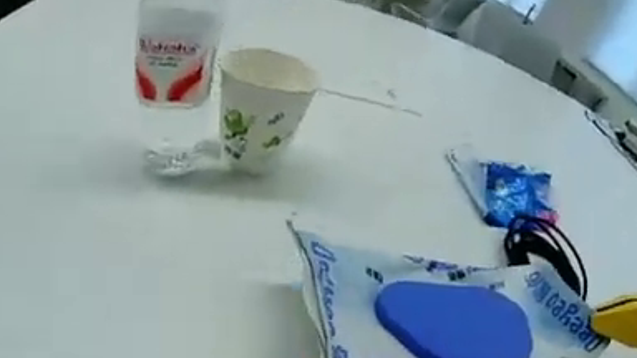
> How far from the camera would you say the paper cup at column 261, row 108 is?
8.7 inches from the camera.
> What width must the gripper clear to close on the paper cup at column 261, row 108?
My estimate is 2.4 inches.
